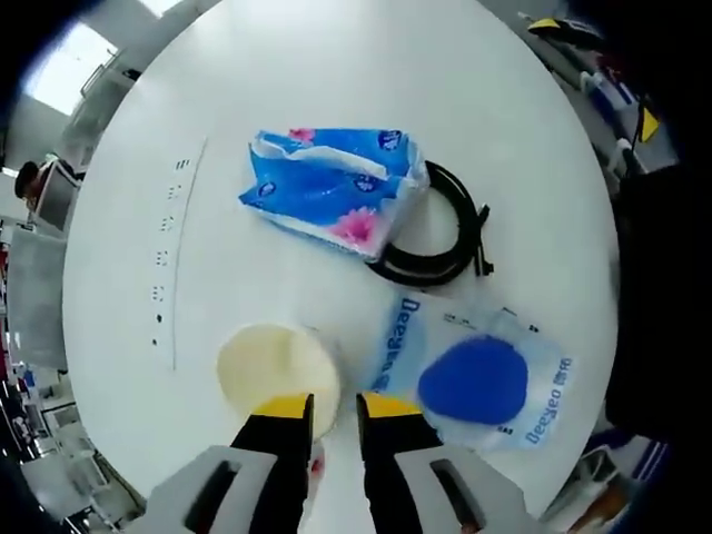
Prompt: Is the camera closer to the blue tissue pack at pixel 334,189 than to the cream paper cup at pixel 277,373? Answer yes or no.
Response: No

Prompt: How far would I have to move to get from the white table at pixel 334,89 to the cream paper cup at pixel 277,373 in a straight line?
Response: Roughly 11.6 inches

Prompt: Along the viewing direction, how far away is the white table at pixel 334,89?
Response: Roughly 8.3 inches

